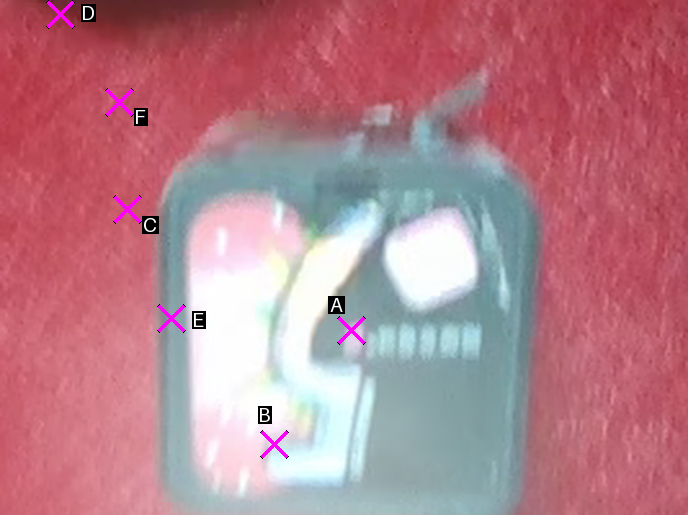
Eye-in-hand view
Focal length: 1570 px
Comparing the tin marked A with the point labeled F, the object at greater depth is the point labeled F.
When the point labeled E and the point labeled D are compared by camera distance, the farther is the point labeled D.
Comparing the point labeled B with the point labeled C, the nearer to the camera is the point labeled B.
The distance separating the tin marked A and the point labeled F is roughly 8.4 cm.
